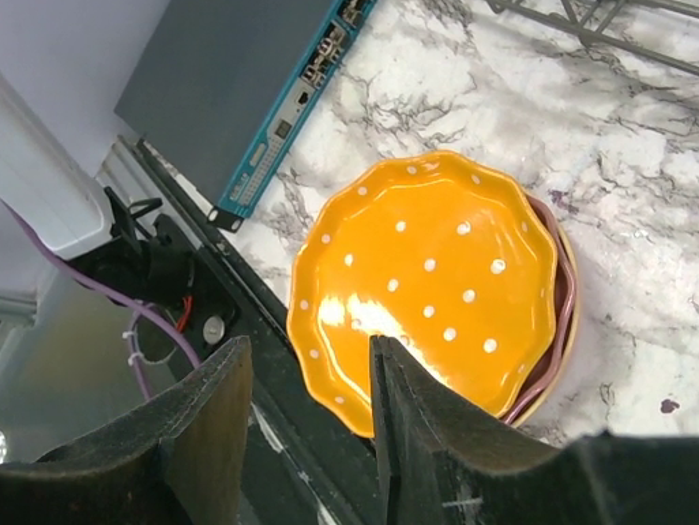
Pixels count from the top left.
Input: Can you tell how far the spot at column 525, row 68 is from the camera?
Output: about 41.5 cm
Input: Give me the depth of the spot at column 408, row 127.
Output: about 46.7 cm
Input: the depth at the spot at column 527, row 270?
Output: about 32.7 cm
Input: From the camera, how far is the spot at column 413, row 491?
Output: about 8.0 cm
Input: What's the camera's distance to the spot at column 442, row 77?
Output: about 45.8 cm
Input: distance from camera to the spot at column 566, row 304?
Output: about 30.7 cm
